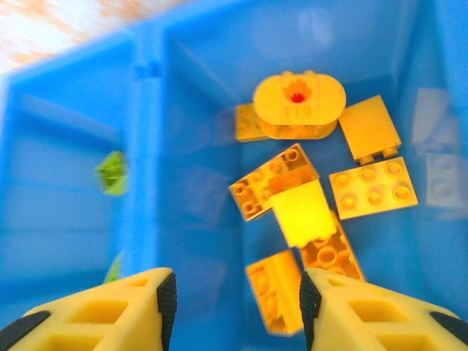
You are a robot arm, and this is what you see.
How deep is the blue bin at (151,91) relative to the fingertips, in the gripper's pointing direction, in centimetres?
9.8
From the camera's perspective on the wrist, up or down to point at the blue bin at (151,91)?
up
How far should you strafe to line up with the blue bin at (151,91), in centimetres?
4.9 left
